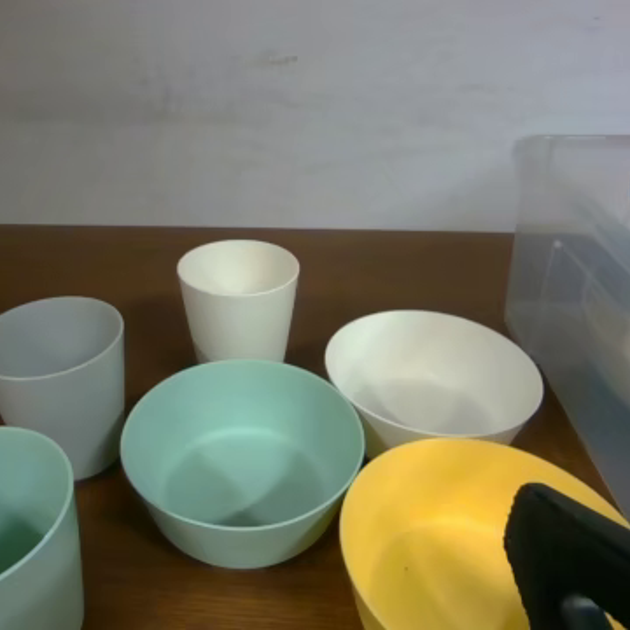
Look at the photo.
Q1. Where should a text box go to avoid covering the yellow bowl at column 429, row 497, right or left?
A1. Left

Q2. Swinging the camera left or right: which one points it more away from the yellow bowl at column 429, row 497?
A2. Left

